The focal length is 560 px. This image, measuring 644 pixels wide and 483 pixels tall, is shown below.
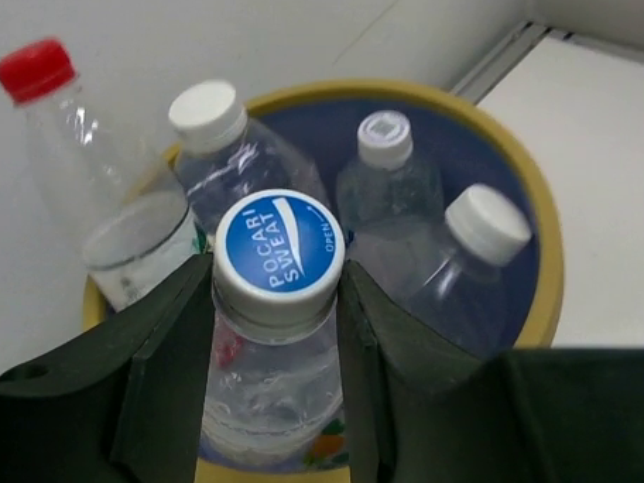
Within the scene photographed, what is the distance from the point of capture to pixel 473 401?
4.3 cm

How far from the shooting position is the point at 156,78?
1.458ft

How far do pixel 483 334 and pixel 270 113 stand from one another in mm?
191

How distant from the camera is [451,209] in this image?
0.896ft

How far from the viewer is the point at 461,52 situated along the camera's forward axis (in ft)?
2.423

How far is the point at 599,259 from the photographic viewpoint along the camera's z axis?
1.781 ft

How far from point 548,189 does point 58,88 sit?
0.232 m

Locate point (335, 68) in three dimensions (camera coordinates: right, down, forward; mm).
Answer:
(14, -186, 585)

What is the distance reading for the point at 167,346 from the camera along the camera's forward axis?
95mm

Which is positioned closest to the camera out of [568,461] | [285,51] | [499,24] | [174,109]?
[568,461]

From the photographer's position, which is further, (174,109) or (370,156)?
(370,156)

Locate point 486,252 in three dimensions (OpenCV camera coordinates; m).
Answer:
(0.076, 0.005, 0.261)

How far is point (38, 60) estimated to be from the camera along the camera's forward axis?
0.728 feet

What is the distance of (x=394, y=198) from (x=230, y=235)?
19.9 cm

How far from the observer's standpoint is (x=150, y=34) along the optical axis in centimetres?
42.3

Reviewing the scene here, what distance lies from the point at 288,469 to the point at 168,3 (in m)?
0.355

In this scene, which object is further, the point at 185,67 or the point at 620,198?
the point at 620,198

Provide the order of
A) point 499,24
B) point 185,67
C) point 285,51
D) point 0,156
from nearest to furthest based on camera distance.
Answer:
point 0,156, point 185,67, point 285,51, point 499,24

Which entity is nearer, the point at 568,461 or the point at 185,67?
the point at 568,461

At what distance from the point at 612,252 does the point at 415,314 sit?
35.3cm

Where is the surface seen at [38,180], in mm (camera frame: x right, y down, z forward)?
(-134, -29, 253)

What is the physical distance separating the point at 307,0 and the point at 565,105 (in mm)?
346

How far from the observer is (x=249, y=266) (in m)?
0.123
